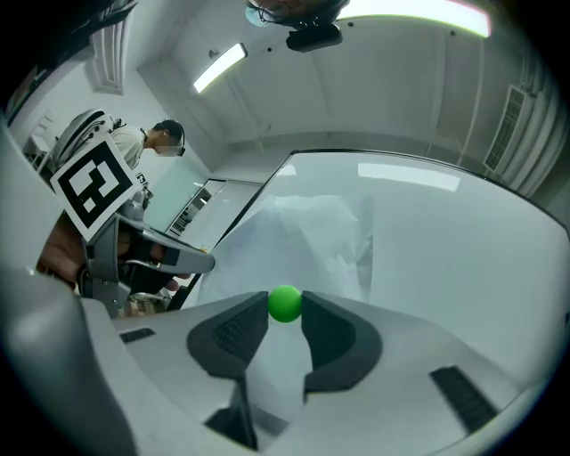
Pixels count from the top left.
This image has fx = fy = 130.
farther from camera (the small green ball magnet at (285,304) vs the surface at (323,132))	surface at (323,132)
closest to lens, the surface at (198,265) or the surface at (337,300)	surface at (337,300)
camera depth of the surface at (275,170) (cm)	44
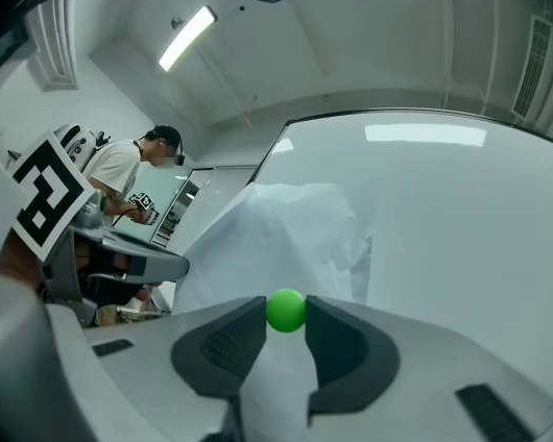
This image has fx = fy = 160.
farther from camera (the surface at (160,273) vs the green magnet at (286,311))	surface at (160,273)
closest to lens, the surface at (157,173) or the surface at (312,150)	surface at (312,150)
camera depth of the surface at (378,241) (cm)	18
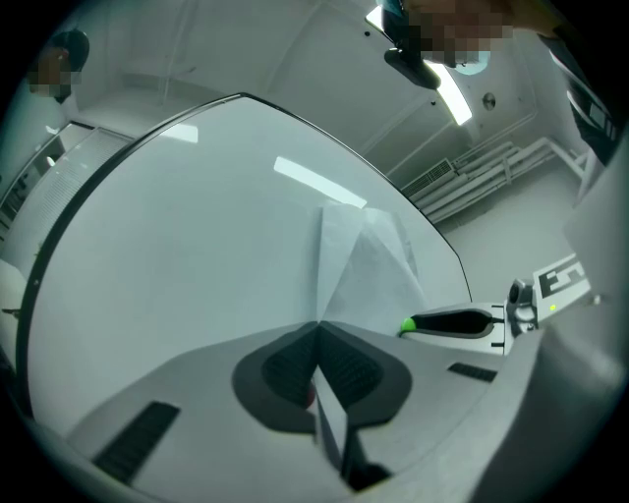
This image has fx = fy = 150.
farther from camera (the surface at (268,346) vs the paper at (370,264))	paper at (370,264)
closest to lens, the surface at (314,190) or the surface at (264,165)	surface at (264,165)
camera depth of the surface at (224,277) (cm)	9
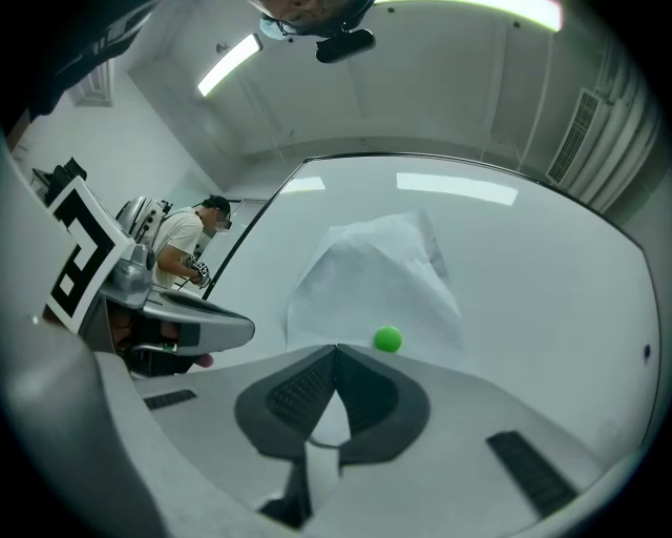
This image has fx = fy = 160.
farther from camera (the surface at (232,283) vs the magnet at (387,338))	surface at (232,283)
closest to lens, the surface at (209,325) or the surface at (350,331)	surface at (209,325)
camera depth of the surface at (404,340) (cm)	15
